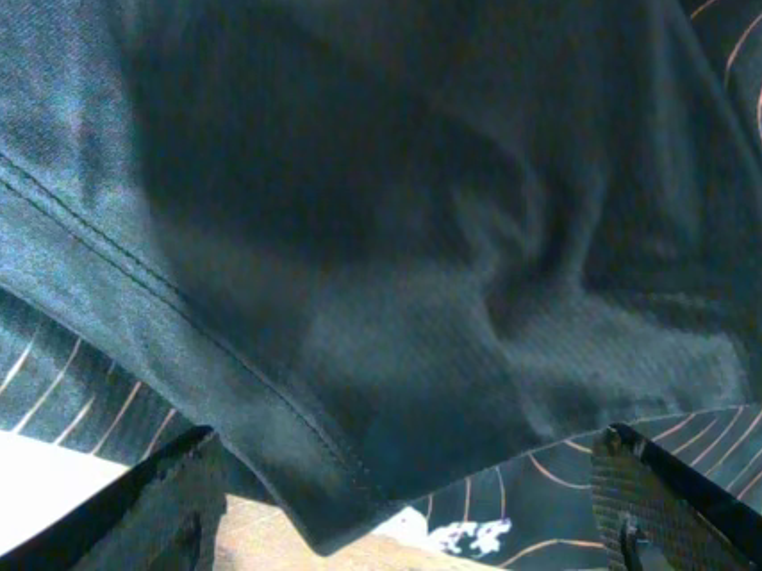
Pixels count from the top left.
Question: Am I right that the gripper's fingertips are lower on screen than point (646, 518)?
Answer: No

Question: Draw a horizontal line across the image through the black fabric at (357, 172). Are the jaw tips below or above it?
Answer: Below

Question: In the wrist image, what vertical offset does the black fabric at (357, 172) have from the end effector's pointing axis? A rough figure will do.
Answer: Up: 4 cm

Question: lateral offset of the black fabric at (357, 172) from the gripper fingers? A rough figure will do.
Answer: Left: 1 cm

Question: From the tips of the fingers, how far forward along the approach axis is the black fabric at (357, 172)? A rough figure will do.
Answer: ~4 cm

